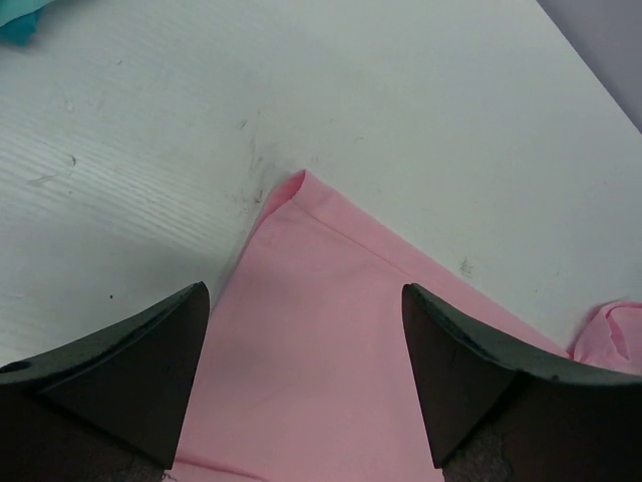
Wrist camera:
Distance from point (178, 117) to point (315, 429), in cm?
About 21.4 cm
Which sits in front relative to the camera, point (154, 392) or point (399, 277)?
Point (154, 392)
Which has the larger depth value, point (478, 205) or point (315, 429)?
Point (478, 205)
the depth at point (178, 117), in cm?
About 21.2 cm
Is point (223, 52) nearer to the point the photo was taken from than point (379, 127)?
Yes
